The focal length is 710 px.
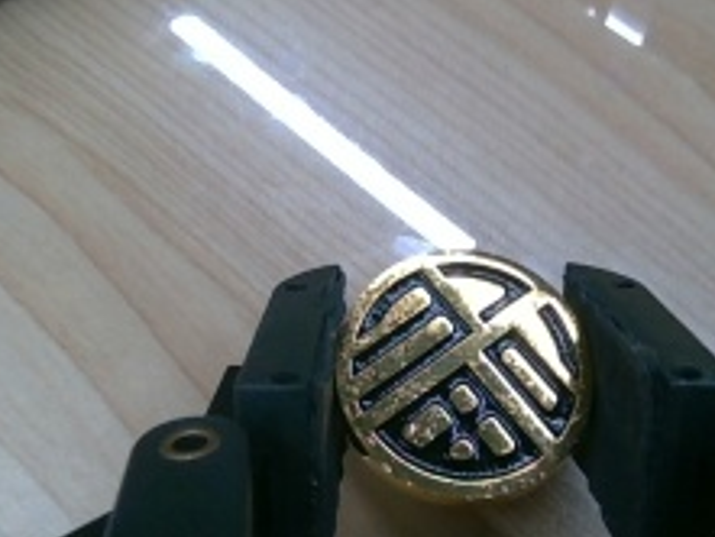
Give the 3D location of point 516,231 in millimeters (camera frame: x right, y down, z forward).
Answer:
(29, -7, 128)

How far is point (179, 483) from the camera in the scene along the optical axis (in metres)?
0.061

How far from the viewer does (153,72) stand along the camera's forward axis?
0.469 ft

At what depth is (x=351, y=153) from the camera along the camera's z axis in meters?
0.135

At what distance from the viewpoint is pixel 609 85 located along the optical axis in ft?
0.461

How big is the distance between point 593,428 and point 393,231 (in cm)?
5.7

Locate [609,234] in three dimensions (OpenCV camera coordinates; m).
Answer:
(0.047, -0.006, 0.127)

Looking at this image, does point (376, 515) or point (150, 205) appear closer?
point (376, 515)

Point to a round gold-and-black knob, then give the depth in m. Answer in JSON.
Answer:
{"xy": [464, 376], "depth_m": 0.083}

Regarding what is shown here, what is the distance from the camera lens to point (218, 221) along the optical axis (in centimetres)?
13.0

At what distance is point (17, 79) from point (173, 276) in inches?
2.18

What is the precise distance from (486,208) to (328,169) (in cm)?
3.1

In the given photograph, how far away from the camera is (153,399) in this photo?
117mm

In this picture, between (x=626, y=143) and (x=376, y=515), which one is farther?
(x=626, y=143)

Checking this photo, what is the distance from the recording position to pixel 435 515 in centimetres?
10.9

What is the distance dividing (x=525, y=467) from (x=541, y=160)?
72mm

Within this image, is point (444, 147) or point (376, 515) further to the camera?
point (444, 147)

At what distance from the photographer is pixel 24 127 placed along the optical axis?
0.138m
